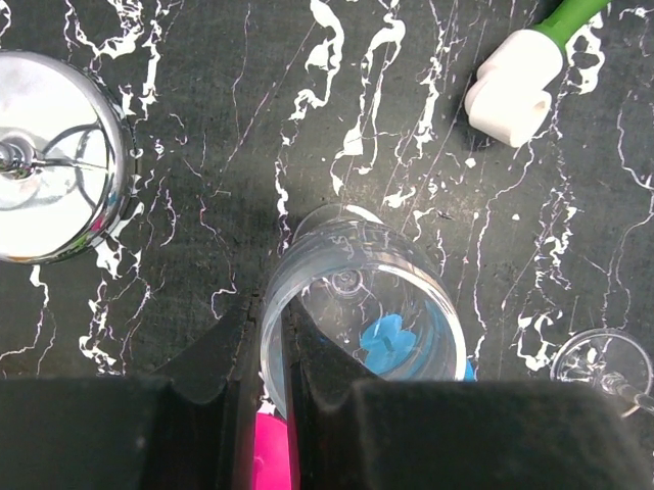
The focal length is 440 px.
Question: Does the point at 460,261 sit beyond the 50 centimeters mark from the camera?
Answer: no

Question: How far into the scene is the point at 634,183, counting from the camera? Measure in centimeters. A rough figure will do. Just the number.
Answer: 32

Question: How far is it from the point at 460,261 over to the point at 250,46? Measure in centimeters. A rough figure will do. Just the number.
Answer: 21

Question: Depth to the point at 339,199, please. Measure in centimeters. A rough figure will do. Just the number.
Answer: 31

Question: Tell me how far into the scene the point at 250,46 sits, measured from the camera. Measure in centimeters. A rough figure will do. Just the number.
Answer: 29

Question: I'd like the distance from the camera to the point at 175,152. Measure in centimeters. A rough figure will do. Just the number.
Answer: 30

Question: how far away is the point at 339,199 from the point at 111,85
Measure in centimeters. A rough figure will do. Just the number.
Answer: 18

